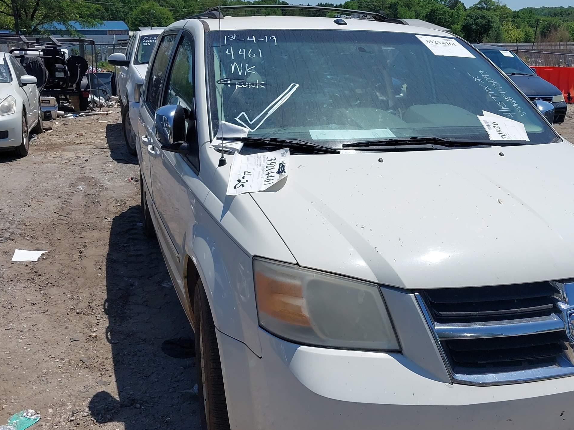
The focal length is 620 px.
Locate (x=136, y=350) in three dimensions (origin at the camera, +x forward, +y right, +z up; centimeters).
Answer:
(389, -93, -84)

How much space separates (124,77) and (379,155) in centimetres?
871

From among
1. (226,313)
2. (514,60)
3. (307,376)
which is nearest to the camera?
(307,376)

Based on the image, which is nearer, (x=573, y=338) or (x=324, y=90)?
(x=573, y=338)

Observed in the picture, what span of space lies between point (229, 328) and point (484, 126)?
5.67 feet

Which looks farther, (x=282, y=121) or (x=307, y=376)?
(x=282, y=121)

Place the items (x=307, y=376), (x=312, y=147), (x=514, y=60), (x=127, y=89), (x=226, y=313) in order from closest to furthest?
(x=307, y=376) → (x=226, y=313) → (x=312, y=147) → (x=127, y=89) → (x=514, y=60)

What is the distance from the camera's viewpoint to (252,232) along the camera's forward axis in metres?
2.16

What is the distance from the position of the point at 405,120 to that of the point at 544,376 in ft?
5.18

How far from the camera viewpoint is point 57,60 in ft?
52.9

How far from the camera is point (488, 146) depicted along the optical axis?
115 inches

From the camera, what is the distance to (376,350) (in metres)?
1.91

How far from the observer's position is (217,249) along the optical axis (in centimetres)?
237

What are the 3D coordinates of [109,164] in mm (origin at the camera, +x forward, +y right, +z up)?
(9278, -2608, 743)

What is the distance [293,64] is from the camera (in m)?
3.22

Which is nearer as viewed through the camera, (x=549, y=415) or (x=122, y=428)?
(x=549, y=415)

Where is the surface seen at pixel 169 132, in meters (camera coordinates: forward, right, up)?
(2.94, -0.55, 0.39)

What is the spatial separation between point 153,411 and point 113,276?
2.10 meters

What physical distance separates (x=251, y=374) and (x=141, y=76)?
746 centimetres

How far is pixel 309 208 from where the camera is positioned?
2.23 meters

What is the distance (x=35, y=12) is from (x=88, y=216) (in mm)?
47744

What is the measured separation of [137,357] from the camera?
3.80m

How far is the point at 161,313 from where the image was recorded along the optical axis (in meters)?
4.42
